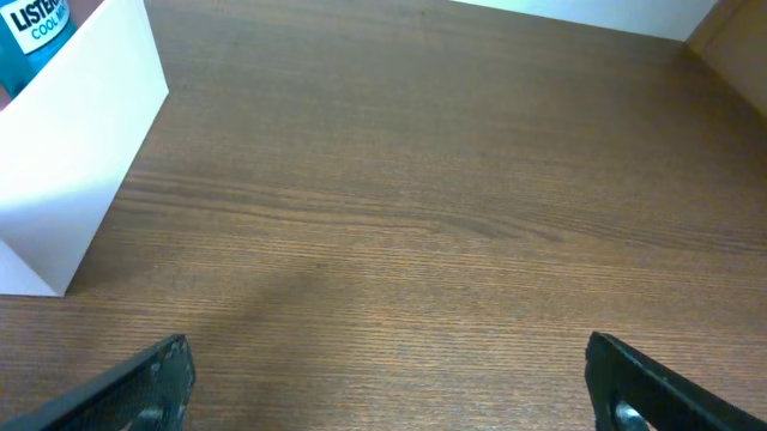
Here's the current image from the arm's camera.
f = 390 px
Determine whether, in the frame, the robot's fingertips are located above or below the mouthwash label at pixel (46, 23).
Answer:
below
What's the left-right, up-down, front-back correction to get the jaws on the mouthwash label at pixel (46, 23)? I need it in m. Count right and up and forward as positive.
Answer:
-0.187, 0.079, 0.167
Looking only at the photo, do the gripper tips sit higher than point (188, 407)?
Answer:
yes
